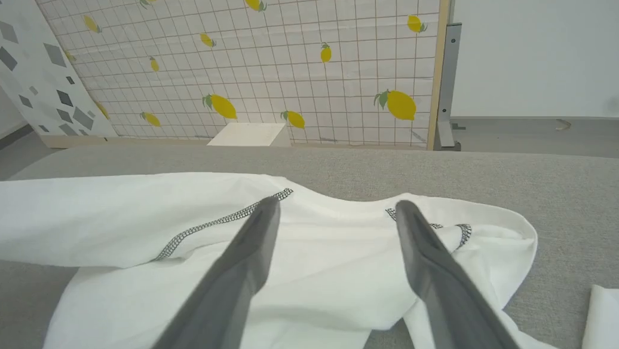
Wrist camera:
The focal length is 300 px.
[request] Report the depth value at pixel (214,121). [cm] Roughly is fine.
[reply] 108 cm, roughly.
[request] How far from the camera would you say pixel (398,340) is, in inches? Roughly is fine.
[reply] The camera is 8 in from pixel (398,340).
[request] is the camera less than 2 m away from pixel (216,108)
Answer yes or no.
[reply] Yes
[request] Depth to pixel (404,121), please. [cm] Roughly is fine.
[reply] 85 cm from the camera.
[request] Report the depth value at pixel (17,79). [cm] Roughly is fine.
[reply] Maybe 124 cm.
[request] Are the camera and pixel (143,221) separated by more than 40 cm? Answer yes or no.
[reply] No
